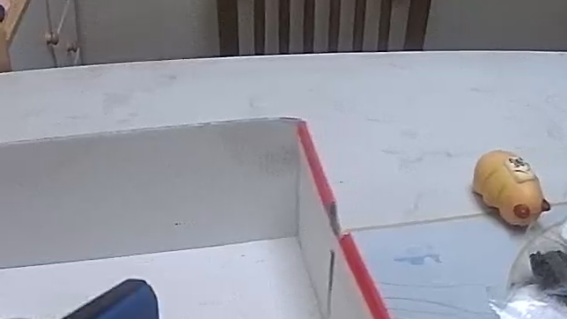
the small toy at 504,179, width
=> Roughly 4.6 cm.
What depth would a depth sensor at the camera report for the small toy at 504,179?
=> 53.2 cm, roughly.
What's the camera's distance to the box at 249,247?
=> About 48.9 cm.
